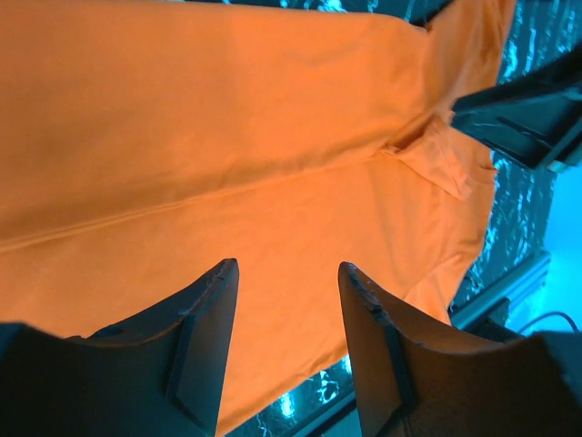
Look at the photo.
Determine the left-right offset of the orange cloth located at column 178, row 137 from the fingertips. 6.8 cm to the left
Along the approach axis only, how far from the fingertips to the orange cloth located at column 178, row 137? 9.7 cm
